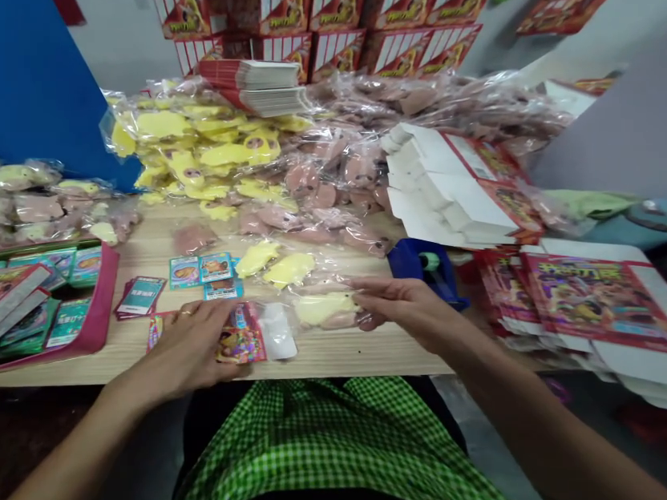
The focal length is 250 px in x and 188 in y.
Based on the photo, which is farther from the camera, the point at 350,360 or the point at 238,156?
the point at 238,156

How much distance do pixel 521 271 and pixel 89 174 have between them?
84.8 cm

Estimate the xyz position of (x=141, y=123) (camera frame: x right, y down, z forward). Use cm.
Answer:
(-35.2, -32.1, 38.1)

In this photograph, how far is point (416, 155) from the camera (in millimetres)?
530

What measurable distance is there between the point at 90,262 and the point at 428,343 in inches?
20.18

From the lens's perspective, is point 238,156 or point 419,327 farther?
point 238,156

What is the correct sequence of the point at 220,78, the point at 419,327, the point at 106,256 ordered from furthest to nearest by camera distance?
the point at 220,78
the point at 106,256
the point at 419,327

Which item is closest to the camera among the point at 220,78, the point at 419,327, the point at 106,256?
the point at 419,327

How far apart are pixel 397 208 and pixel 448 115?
353mm

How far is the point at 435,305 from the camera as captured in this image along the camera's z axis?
0.29m

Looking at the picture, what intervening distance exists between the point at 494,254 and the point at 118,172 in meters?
0.77

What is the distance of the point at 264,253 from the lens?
0.43m

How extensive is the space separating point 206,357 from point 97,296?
0.22 metres

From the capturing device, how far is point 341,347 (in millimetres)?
369

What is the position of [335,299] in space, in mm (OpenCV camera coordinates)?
(-1, 82, 333)

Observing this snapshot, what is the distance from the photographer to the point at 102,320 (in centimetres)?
29.2

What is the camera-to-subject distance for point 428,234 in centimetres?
46.2

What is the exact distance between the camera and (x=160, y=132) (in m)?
0.40

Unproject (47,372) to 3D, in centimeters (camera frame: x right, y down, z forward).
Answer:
(-37.5, 22.4, 24.8)

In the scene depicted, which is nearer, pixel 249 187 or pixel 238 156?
pixel 238 156

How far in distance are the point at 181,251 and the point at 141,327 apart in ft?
0.62

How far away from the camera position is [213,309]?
11.64 inches

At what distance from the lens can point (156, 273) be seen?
390 mm
